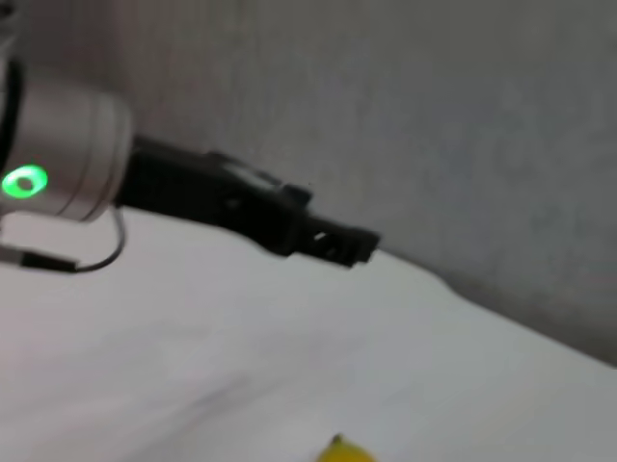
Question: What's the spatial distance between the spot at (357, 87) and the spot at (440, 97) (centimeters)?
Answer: about 10.5cm

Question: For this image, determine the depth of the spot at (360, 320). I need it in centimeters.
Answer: about 53.5cm

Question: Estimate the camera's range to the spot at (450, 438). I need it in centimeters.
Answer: about 40.4cm

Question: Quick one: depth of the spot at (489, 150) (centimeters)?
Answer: about 58.7cm

